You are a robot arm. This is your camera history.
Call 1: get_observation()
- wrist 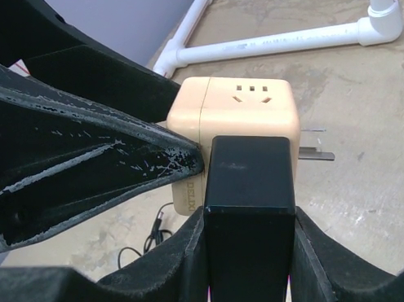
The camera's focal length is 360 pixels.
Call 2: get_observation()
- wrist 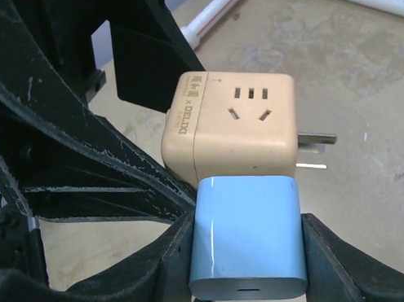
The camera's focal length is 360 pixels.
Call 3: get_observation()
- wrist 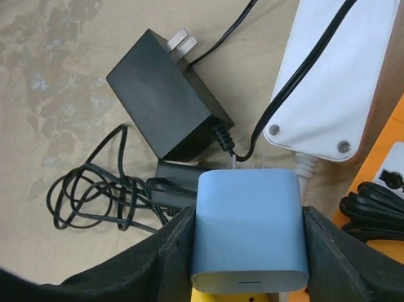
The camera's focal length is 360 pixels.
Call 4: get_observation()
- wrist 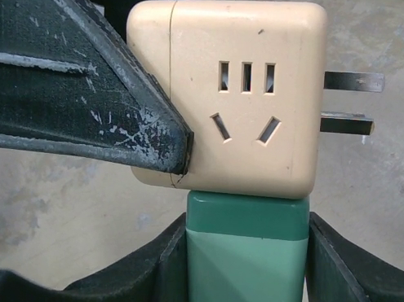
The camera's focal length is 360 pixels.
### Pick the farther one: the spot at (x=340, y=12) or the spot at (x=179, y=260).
The spot at (x=340, y=12).

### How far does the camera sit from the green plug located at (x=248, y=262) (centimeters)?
About 11.1 cm.

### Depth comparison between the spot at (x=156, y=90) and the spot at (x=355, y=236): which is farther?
The spot at (x=355, y=236).

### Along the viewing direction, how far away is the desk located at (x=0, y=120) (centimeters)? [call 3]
About 33.9 cm.

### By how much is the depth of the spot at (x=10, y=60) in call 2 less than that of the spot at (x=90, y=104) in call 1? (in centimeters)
2.0 cm.

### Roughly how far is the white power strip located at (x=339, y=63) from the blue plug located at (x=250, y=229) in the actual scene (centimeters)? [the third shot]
About 9.6 cm.

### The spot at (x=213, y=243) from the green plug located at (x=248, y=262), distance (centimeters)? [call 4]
About 1.3 cm.

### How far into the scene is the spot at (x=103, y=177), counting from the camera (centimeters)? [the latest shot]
About 40.3 cm.

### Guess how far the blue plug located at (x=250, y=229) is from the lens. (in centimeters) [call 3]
About 12.6 cm.

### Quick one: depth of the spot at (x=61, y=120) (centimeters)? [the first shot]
About 12.9 cm.

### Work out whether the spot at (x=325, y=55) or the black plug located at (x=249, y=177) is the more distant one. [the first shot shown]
The spot at (x=325, y=55).

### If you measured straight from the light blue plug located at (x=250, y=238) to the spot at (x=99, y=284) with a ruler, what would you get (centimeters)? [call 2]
About 6.1 cm.

